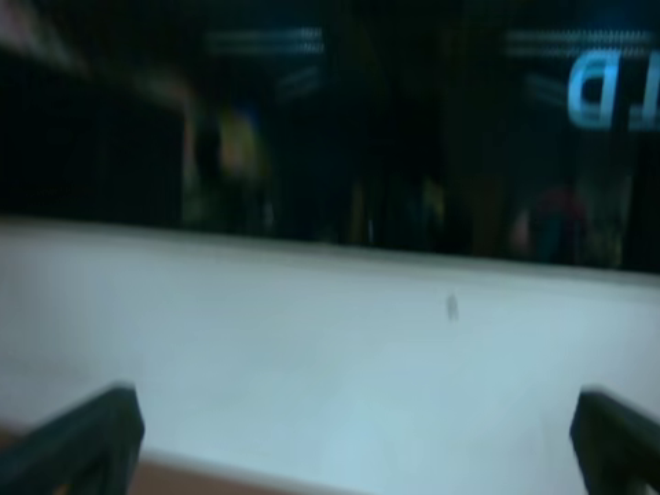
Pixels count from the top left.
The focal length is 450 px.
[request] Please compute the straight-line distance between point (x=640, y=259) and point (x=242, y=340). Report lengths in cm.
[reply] It comes to 64 cm.
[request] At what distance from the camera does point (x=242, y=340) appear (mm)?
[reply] 758 mm.
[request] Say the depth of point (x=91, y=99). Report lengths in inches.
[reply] It's roughly 34 in from the lens.
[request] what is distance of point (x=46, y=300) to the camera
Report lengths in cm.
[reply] It's 85 cm away.
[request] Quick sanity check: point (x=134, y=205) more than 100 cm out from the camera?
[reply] No.
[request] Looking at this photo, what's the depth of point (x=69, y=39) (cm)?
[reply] The depth is 88 cm.
